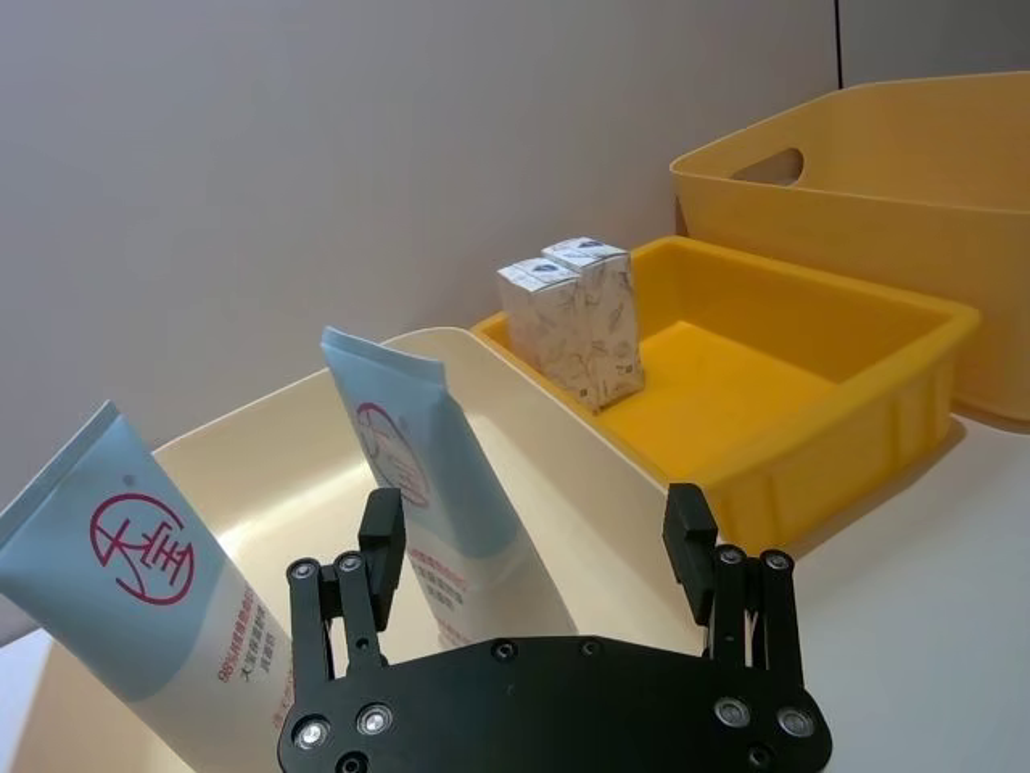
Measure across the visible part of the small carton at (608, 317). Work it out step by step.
True size ≈ 10.8 cm
Edge pixels: (580, 239), (635, 390)
Apparent size = √((635 - 580)² + (390 - 239)²) = 161 px
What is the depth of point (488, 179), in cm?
43.9
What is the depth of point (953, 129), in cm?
46.0
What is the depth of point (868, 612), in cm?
25.8
